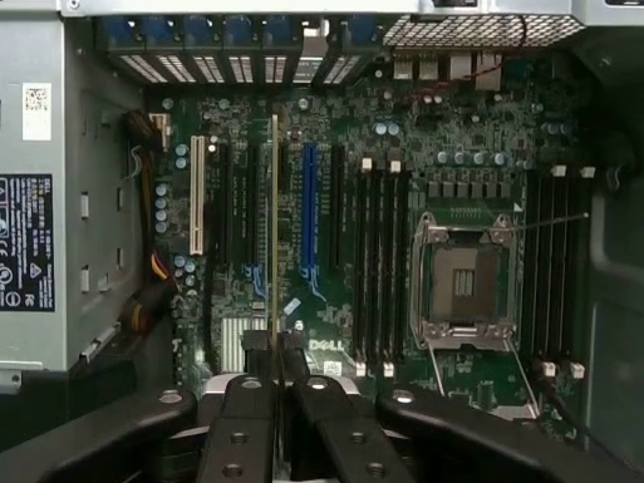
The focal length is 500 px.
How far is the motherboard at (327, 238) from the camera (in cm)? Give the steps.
Actual size ≈ 31.8 cm
Opposite edges: (155, 232), (585, 247)
Apparent size = √((585 − 155)² + (247 − 232)²) = 430 px
Depth = focal length × actual size ÷ apparent size = 500 × 31.8 ÷ 430 = 37.0 cm
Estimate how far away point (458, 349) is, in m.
0.37
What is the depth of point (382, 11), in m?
0.21
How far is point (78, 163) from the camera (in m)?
0.24
